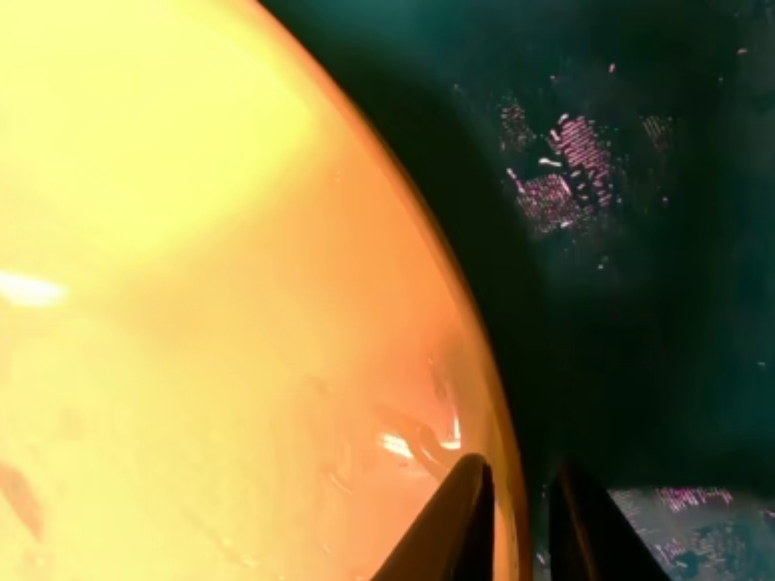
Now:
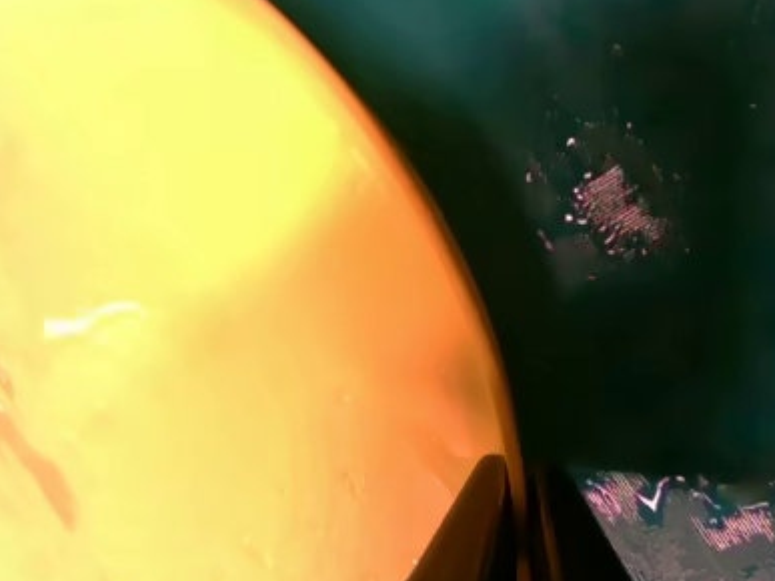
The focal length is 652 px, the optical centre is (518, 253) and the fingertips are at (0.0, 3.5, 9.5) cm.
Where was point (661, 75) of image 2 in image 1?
[650, 12]
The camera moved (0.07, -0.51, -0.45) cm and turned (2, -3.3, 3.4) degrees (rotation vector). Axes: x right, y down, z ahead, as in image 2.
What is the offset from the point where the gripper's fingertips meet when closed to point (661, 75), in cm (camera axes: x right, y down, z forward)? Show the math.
In image 1: (650, 12)
Lens distortion: small
Corrected for the turn = (650, 12) rotated by (-2, 3.3, -3.4) degrees = (674, 26)
Shift in y = 26 - 75 = -49 px
Pixels from centre = 26 - 253 = -227 px
Depth = (focal length * move down - pixels from centre * move ahead) / shift = (652 * (-0.51) - (-227) * (-0.45)) / (-49) = (-332.52 - 102.15) / (-49) = -434.67 / (-49) = 8.9 cm
Right of the camera = (x - centre x) * depth / focal length = (661 - 518) * 8.9 / 652 = 2.0 cm
Down from the camera = (y - centre y) * depth / focal length = (75 - 253) * 8.9 / 652 = -2.4 cm
From the fingertips = (right, down, depth) - fingertips = (2.0, -2.4, 8.9) - (0.0, 3.5, 9.5) = (2.0, -5.9, -0.6) cm
Is that point where the fingertips would close? no
